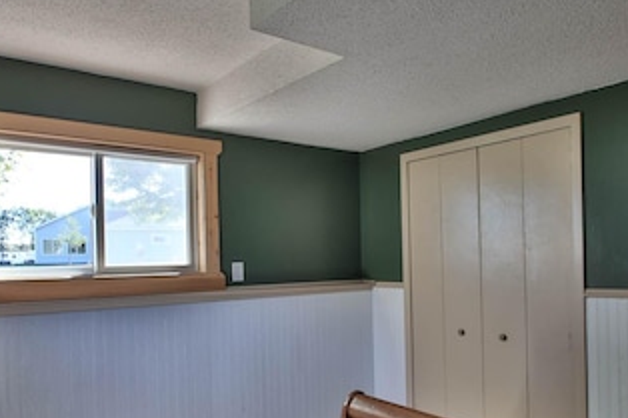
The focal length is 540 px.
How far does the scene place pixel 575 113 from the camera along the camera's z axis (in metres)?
2.52

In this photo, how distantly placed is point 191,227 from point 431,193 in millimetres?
1453

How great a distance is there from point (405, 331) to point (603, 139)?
1.72 meters

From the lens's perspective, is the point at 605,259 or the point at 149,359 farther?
the point at 149,359

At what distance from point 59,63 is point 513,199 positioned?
2.34m

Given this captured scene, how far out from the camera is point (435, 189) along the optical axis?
130 inches

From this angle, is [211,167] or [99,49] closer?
[99,49]

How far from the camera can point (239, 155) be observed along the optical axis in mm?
3410

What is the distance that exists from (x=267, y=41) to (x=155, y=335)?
1.56 m

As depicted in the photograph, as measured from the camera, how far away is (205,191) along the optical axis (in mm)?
3231

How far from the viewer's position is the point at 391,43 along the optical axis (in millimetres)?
1968

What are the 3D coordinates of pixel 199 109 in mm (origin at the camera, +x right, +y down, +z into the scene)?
(-615, -544, 3213)

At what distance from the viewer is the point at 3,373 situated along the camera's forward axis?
2.48 m

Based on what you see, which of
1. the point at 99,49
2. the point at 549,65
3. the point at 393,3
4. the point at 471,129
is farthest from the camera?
the point at 471,129

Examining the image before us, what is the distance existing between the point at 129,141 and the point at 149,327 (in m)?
0.96

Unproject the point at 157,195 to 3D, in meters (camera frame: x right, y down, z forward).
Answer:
(-0.84, -0.06, 3.14)

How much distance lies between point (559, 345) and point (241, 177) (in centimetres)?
207

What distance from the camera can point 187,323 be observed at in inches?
116

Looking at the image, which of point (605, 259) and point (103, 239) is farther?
point (103, 239)

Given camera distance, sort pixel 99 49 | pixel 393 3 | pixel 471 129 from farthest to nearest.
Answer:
1. pixel 471 129
2. pixel 99 49
3. pixel 393 3

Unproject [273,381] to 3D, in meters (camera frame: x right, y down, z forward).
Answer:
(-0.23, 1.04, 3.19)

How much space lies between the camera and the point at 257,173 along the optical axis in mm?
3471

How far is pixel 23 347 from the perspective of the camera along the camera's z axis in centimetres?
254
